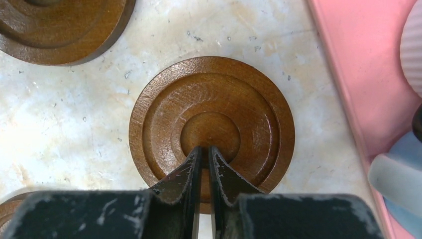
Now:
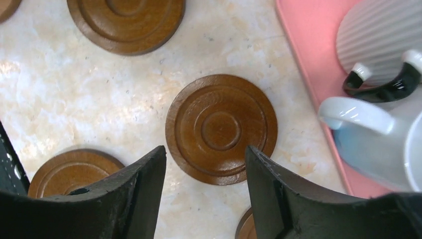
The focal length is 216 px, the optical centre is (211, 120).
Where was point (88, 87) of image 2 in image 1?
[31, 113]
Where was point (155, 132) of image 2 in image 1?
[127, 171]
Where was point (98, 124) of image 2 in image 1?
[52, 161]
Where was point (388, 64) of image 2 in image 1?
out of view
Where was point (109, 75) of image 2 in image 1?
[56, 97]
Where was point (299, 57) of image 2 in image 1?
[337, 64]
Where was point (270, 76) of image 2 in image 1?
[290, 94]
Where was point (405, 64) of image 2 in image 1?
out of view
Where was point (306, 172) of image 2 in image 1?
hidden
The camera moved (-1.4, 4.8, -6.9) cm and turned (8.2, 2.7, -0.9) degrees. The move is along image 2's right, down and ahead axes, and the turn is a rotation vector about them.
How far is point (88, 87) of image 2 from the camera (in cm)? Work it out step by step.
In image 1: (31, 113)
Lens distortion: small
Corrected for the turn = (31, 113) rotated by (-8.2, -2.7, 0.9) degrees = (12, 141)
Disparity in x = 12 - 88 = -76 px
Pixels from centre = 12 - 211 = -199 px
Depth = (focal length * move right - pixels from centre * move ahead) / disparity = (216 * (-1.4) - (-199) * (-6.9)) / (-76) = (-302.4 - 1373.1) / (-76) = -1675.5 / (-76) = 22.0 cm
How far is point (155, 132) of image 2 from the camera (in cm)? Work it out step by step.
In image 1: (127, 171)
Lens distortion: small
Corrected for the turn = (127, 171) rotated by (-8.2, -2.7, 0.9) degrees = (110, 205)
Disparity in y = 205 - 132 = 73 px
Pixels from centre = 205 - 120 = 85 px
Depth = (focal length * move down - pixels from centre * move ahead) / disparity = (216 * 4.8 - 85 * (-6.9)) / 73 = (1036.8 - (-586.5)) / 73 = 1623.3 / 73 = 22.2 cm
